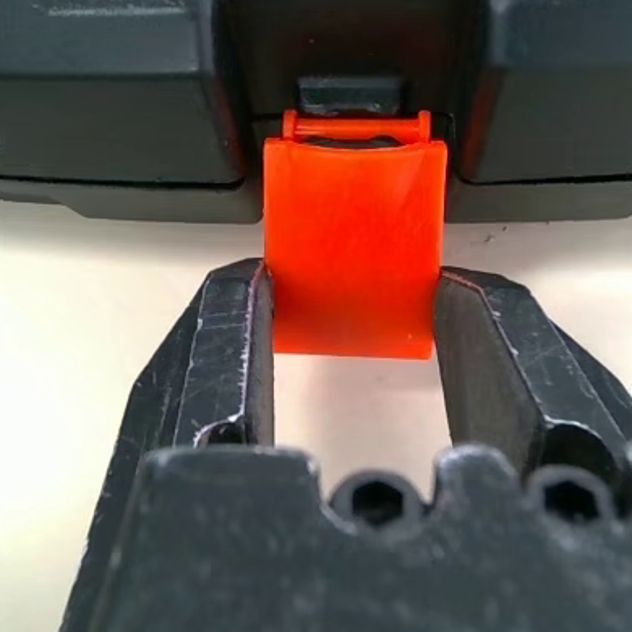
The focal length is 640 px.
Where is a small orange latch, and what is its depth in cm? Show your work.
Location: (352, 211)
Edge pixels: (355, 119), (355, 355)
Apparent size = 355 - 119 = 236 px
Real size ≈ 3.8 cm
Depth = focal length · real size / apparent size = 640 · 3.8 / 236 = 10.3 cm
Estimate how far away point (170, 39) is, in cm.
8.0
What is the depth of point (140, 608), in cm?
4.3
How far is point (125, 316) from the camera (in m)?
0.13
